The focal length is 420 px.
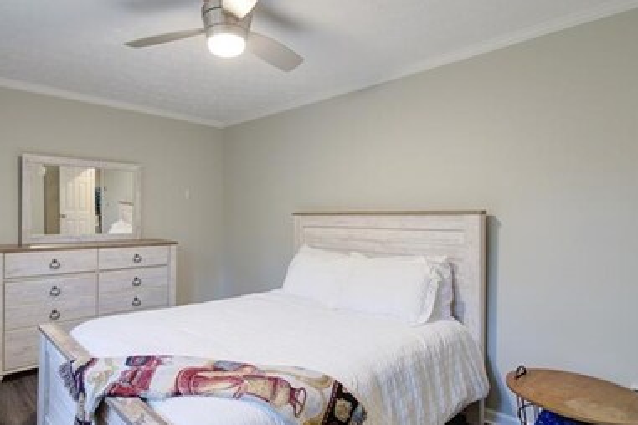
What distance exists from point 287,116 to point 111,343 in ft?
8.91

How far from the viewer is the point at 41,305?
2.93 metres

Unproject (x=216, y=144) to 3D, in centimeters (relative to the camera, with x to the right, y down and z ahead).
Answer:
(-119, -78, 468)

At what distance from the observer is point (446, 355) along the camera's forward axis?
2.36 meters

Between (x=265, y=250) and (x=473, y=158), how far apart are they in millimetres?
2181

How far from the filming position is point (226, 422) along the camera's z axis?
129 cm

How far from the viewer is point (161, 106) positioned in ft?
12.8

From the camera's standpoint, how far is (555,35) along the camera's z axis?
2.53 m

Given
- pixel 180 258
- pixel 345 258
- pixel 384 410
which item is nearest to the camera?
pixel 384 410

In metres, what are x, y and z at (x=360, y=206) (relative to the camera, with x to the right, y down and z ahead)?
(0.31, -0.05, 3.44)

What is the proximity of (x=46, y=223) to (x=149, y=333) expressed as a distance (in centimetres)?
202

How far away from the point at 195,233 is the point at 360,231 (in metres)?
2.05

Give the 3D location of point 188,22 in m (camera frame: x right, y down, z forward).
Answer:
(-0.73, -1.04, 2.22)

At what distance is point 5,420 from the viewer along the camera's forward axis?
90.6 inches

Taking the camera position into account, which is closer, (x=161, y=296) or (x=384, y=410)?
(x=384, y=410)

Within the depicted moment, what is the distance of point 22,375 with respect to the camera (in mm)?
2927

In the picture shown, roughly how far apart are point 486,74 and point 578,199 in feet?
3.04

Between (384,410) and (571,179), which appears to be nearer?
(384,410)

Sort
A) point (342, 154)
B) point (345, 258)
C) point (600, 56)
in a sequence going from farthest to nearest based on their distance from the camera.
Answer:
point (342, 154)
point (345, 258)
point (600, 56)

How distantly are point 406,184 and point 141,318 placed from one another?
202cm

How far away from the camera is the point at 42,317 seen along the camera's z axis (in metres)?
2.93

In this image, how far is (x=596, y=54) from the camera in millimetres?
2406

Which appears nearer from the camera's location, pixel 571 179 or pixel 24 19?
pixel 24 19
